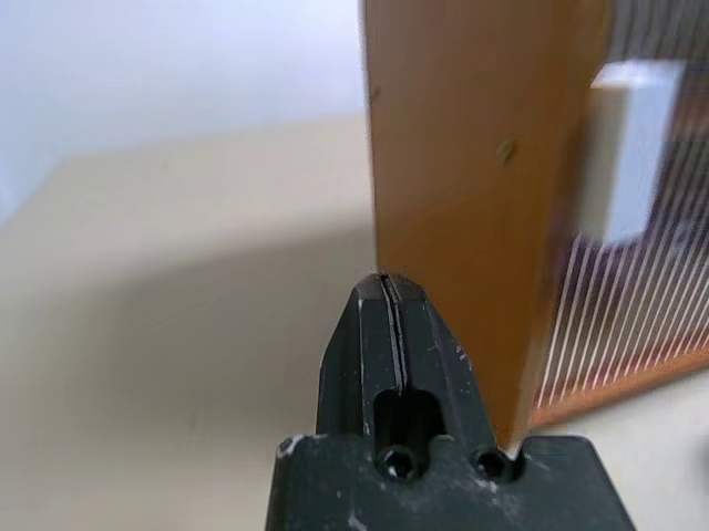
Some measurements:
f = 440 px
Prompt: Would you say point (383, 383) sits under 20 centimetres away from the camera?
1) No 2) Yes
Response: 2

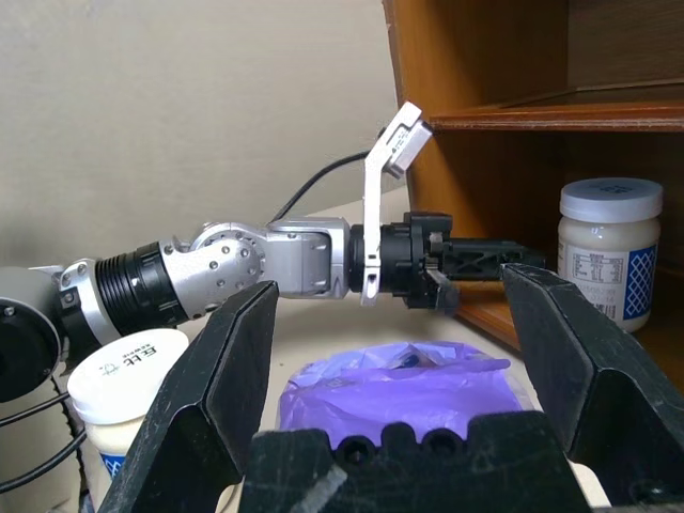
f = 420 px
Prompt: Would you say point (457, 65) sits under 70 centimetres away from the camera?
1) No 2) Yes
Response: 2

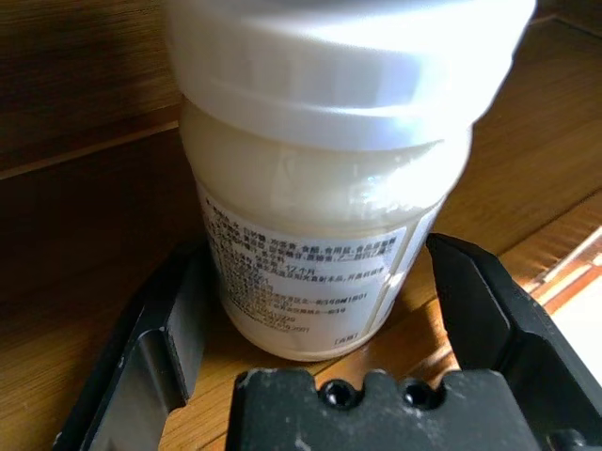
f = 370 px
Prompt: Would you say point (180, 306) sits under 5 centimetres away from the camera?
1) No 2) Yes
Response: 1

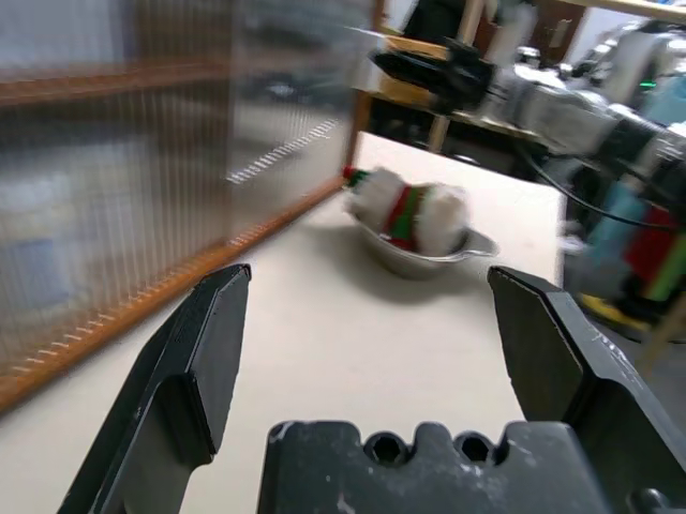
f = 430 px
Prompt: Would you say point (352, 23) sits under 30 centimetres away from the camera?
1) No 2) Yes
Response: 1

